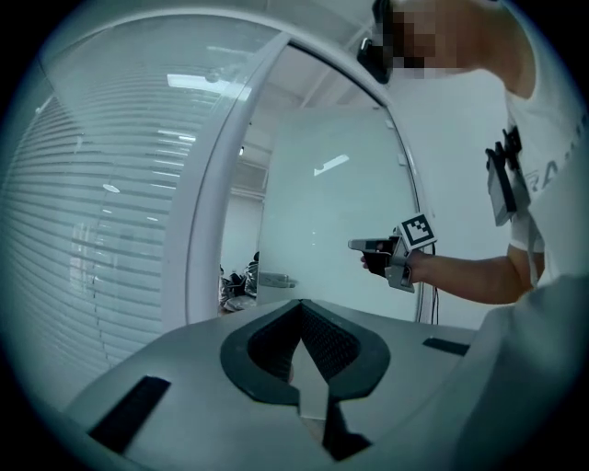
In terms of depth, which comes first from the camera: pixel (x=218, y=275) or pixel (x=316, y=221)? pixel (x=218, y=275)
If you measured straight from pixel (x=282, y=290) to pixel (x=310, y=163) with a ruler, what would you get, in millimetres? 792 millimeters
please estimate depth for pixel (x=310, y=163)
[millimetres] 832 millimeters
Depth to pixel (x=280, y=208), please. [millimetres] 837 millimeters
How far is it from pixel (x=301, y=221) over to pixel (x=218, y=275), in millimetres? 628 millimeters
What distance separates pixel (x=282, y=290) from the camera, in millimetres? 737 millimeters
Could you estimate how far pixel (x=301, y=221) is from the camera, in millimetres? 785 millimeters
